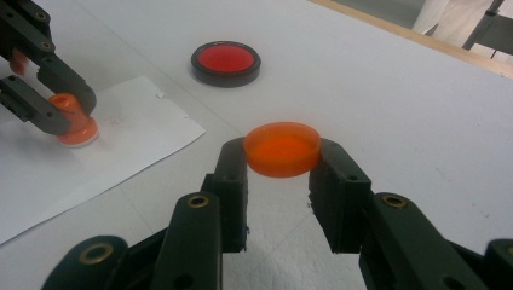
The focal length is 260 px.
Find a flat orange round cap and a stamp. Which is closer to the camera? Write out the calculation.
Flat orange round cap: pixel (281, 145), depth ≈ 10.7 cm
Stamp: pixel (75, 127), depth ≈ 17.4 cm
Comparison: 10.7 < 17.4
Closer to the camera: flat orange round cap
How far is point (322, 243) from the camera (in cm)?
14.9
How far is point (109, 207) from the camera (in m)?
0.155
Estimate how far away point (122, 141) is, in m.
0.191
